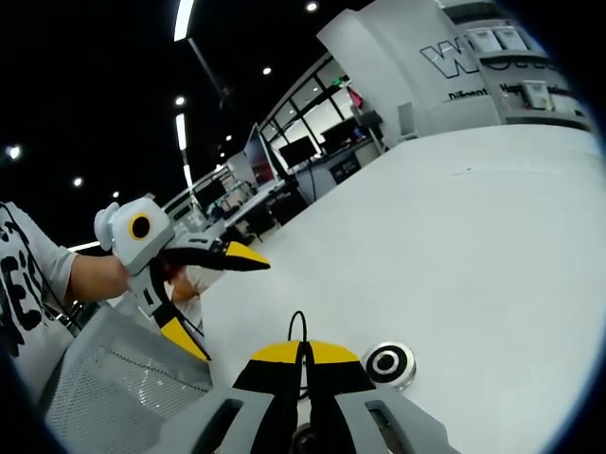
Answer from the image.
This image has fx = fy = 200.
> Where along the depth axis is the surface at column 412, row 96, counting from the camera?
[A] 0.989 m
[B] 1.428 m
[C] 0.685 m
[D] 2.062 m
[B] 1.428 m
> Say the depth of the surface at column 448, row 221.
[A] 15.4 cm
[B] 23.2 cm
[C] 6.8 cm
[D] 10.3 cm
[B] 23.2 cm
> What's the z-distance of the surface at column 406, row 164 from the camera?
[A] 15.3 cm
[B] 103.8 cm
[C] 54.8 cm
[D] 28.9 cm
[C] 54.8 cm
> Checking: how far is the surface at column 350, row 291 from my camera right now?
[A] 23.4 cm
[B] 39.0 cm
[A] 23.4 cm
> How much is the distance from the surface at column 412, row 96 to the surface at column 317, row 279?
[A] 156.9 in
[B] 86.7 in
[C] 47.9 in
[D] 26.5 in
[B] 86.7 in
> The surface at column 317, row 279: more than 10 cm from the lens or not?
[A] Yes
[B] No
[A] Yes
